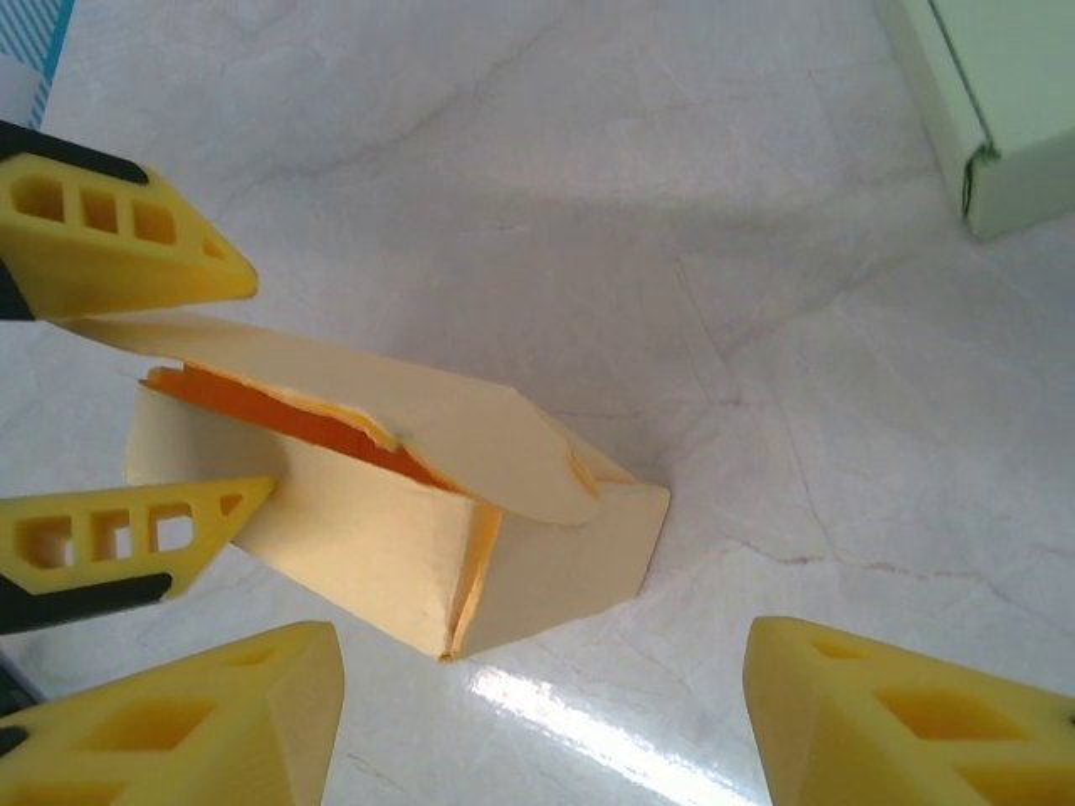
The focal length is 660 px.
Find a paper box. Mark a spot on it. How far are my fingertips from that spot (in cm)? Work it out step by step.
Where the fingertips would meet: at (540, 654), depth ≈ 9.3 cm
Paper box: at (439, 507), depth ≈ 14.7 cm
Ahead = object depth - fingertip depth = 14.7 - 9.3 = 5.4 cm
Right of the fingertips ≈ -2.2 cm
Down from the fingertips ≈ -1.2 cm
Total distance = √(ahead² + right² + down²) = √(5.4² + (-2.2)² + (-1.2)²) = 6.0 cm
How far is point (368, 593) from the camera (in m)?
0.158
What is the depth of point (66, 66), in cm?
54.3
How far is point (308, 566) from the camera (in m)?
0.169
